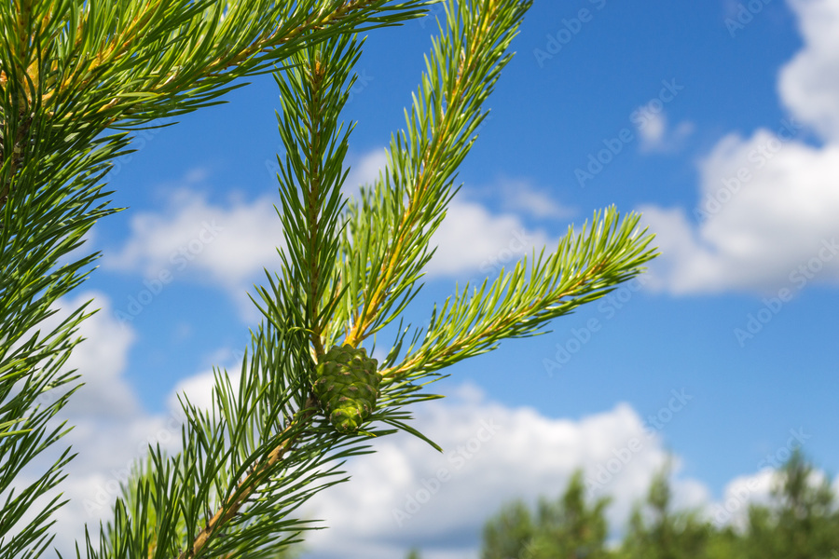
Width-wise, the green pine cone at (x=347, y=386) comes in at 0.03 metres.
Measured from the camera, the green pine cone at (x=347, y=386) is 0.39 metres away.
